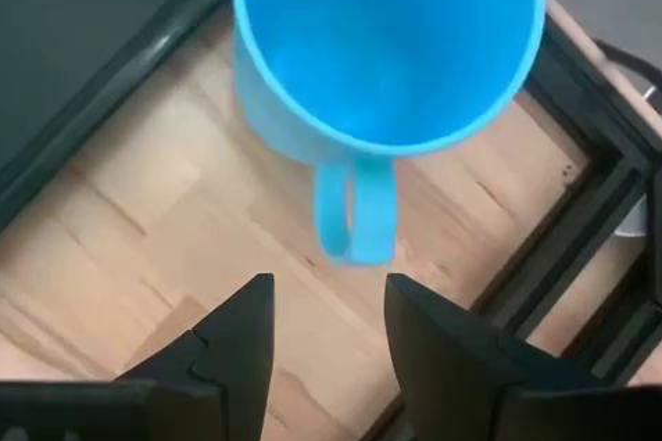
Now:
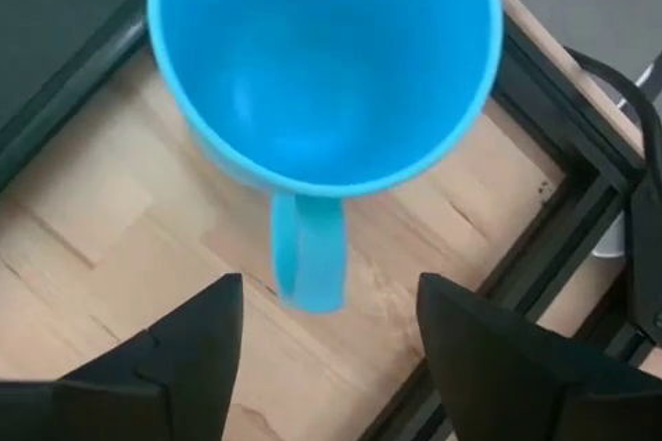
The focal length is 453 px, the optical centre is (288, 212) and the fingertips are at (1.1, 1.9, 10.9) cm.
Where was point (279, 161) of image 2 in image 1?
[334, 121]
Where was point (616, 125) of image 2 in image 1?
[641, 112]
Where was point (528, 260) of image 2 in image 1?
[552, 238]
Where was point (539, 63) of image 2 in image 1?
[569, 53]
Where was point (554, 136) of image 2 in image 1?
[580, 122]
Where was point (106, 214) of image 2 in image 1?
[159, 184]
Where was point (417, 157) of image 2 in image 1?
[458, 126]
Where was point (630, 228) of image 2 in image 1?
[653, 209]
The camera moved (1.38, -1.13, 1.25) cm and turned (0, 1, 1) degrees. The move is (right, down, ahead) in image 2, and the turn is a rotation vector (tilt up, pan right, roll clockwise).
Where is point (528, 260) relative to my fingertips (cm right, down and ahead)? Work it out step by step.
Same point in image 1: (552, 238)
Lens distortion: small
Corrected for the turn = (552, 238) rotated by (0, -1, -1) degrees = (542, 233)
Disparity in y = 233 - 260 = -27 px
Pixels from centre = 233 - 212 = 21 px
Depth = (focal length · move down - pixels from centre · move ahead) / disparity = (453 · (-1.13) - 21 · 1.25) / (-27) = (-511.89 - 26.25) / (-27) = -538.14 / (-27) = 19.9 cm
Right of the camera = (x - centre x) · depth / focal length = (528 - 288) · 19.9 / 453 = 10.5 cm
Down from the camera = (y - centre y) · depth / focal length = (260 - 212) · 19.9 / 453 = 2.1 cm
Offset = (right, down, depth) - fingertips = (10.5, 2.1, 19.9) - (1.1, 1.9, 10.9) = (9.4, 0.2, 9.0) cm
Between the fingers? no
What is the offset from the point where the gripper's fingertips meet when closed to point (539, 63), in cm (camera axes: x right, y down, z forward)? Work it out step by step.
Same point in image 1: (569, 53)
Lens distortion: small
Corrected for the turn = (569, 53) rotated by (0, -1, -1) degrees = (555, 50)
Disparity in x = 555 - 539 = 16 px
Pixels from centre = 555 - 288 = 267 px
Depth = (focal length · move right - pixels from centre · move ahead) / disparity = (453 · 1.38 - 267 · 1.25) / 16 = (625.14 - 333.75) / 16 = 291.39 / 16 = 18.2 cm
Right of the camera ≈ 10.2 cm
Down from the camera ≈ -6.1 cm
Offset = (right, down, depth) - fingertips = (10.2, -6.1, 18.2) - (1.1, 1.9, 10.9) = (9.1, -8.0, 7.3) cm
Between the fingers? no
